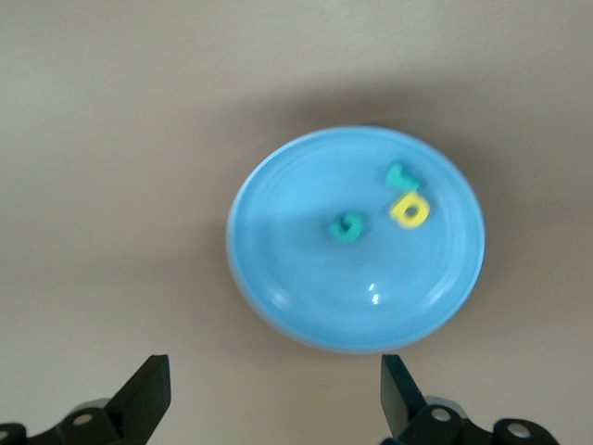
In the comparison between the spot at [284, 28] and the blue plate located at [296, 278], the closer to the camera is the spot at [284, 28].
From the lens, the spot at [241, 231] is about 292 mm away.
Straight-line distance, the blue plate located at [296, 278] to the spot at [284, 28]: 195 mm.
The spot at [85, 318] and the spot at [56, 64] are 253 mm apart.
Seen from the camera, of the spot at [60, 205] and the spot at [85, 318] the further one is the spot at [85, 318].
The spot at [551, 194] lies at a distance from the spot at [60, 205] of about 410 mm.
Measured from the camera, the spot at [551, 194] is 263 mm away.
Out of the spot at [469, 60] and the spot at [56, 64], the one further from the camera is the spot at [56, 64].
